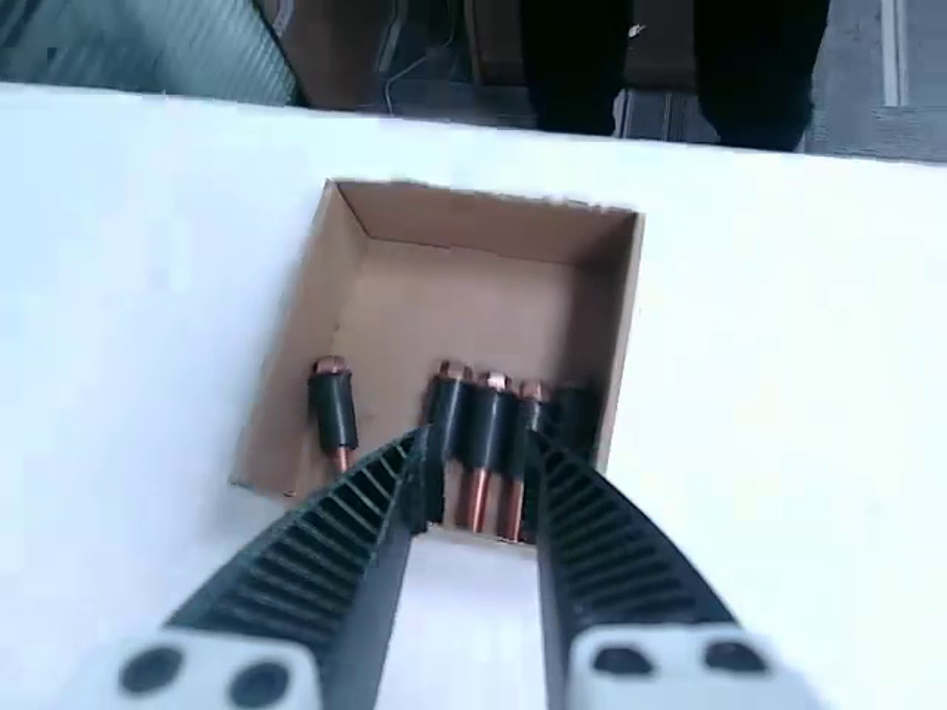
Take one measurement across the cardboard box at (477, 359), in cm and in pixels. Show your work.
True span ≈ 15.6 cm
Endpoints: (280, 332), (618, 379)
Span in pixels = sqrt((618 - 280)^2 + (379 - 332)^2) = 341 px
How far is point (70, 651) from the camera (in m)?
0.309
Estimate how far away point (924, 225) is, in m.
0.334
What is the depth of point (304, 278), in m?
0.317
